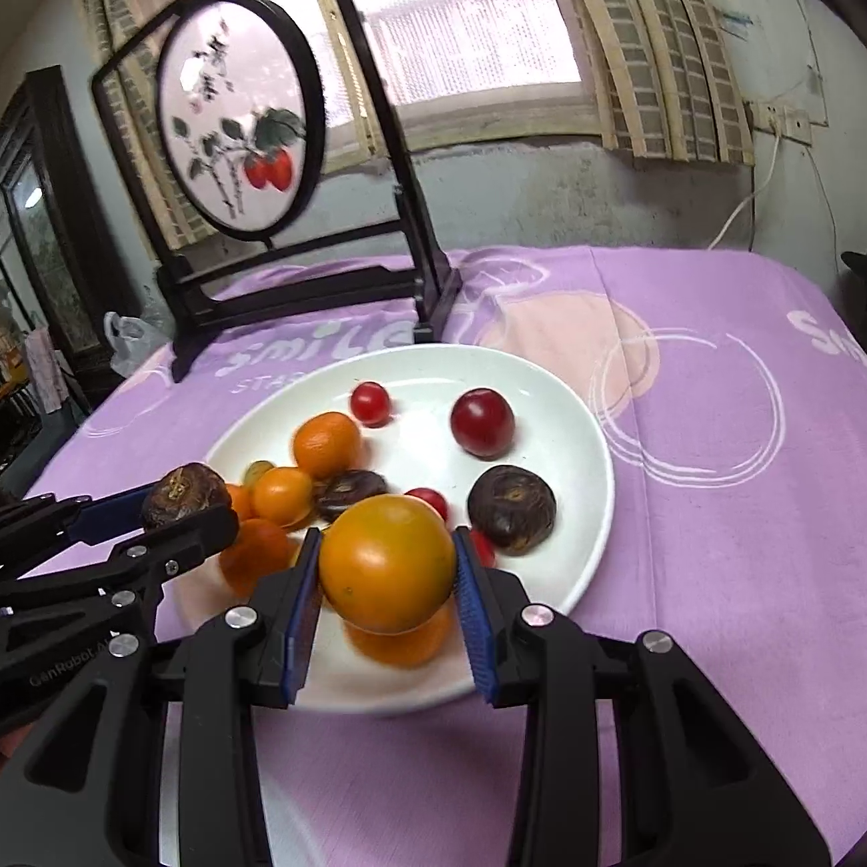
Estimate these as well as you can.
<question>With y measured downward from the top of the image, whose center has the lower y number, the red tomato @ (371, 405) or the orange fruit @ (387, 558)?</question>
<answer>The red tomato.</answer>
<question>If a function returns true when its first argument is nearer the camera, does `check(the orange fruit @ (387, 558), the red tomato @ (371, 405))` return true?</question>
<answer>Yes.</answer>
